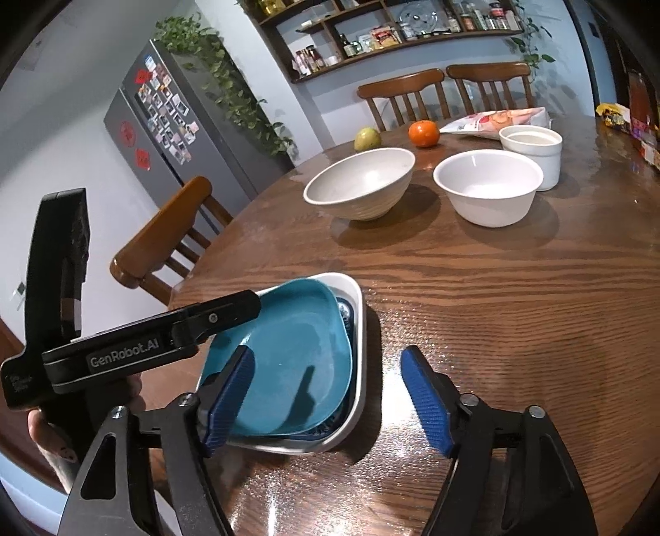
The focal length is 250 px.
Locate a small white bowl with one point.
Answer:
[531,146]

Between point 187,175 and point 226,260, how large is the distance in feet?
3.727

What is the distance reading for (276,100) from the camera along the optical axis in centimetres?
113.4

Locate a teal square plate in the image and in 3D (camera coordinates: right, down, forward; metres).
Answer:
(288, 358), at (-0.030, 0.059, 0.188)

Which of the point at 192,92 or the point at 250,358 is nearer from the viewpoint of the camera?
the point at 250,358

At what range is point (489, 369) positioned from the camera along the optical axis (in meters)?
0.128

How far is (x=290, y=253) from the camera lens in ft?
1.060

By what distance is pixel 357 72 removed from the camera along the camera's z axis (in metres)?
1.023

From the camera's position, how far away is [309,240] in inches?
12.84

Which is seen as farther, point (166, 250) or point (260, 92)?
point (260, 92)

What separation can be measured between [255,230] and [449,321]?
36.8 centimetres

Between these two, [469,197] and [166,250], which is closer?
[469,197]

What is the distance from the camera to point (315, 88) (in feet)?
3.813

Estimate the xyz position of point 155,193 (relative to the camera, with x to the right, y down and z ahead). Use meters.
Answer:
(-1.173, -0.605, 1.367)

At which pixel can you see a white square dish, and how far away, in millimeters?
(356, 330), 174 millimeters

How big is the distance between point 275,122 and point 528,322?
1.526 metres

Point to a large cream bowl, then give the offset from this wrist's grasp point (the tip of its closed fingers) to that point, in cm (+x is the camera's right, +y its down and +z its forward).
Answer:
(362, 181), offset (4.7, -17.4, 19.9)

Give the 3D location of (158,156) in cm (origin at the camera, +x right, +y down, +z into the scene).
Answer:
(-98.9, -73.6, 110.9)

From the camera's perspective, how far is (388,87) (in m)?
0.908

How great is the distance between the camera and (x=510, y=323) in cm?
14.0

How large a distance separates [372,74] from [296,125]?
1.716ft
